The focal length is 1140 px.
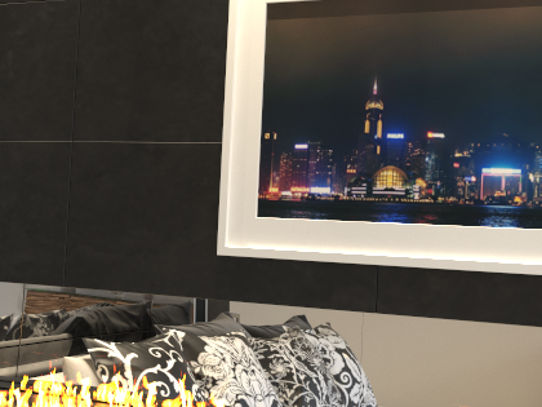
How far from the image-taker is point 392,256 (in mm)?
2940

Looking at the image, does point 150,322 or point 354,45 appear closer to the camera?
point 354,45

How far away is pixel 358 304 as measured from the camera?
2999 millimetres

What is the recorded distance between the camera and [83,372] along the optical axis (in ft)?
11.7

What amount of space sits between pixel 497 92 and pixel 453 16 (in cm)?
23

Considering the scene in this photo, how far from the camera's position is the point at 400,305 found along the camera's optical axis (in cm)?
295

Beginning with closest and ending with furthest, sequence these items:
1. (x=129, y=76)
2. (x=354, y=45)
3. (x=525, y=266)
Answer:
(x=525, y=266)
(x=354, y=45)
(x=129, y=76)

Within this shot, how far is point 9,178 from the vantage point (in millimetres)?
3477

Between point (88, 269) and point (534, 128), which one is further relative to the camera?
point (88, 269)

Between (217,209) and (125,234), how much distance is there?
0.30m

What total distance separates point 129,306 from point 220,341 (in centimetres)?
34

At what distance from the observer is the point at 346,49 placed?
304 cm

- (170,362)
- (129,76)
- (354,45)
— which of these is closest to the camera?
(354,45)

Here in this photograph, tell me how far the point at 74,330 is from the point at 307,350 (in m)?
0.84

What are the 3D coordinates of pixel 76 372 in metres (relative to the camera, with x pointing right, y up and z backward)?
(-0.61, -0.53, -3.57)

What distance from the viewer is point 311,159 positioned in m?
3.06

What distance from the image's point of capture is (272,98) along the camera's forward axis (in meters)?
3.12

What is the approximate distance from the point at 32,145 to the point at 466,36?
1.35 m

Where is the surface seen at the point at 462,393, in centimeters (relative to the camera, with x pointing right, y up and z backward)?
(53, -52, -326)

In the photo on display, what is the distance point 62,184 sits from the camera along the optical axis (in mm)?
3395

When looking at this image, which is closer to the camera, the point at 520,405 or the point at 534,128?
the point at 534,128

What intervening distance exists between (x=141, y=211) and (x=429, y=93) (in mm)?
894

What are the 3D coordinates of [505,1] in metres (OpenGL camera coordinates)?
(0.57, 0.50, -2.87)
